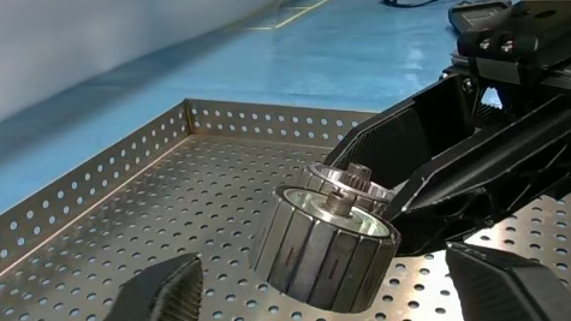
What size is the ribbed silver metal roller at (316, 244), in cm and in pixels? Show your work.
Physical size ≈ 3.0 cm
Endpoints: (265, 224), (385, 271)
Apparent size = √((385 − 265)² + (271 − 224)²) = 129 px
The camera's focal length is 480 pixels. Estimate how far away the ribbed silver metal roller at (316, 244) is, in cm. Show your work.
Distance from the camera = focal length × physical size ÷ apparent size = 480 × 3.0 ÷ 129 = 11.2 cm
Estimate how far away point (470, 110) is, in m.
0.167
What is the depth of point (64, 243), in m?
0.363
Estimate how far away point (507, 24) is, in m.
0.148
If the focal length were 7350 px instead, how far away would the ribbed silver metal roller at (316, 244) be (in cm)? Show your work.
Distance from the camera = focal length × physical size ÷ apparent size = 7350 × 3.0 ÷ 129 = 170.9 cm
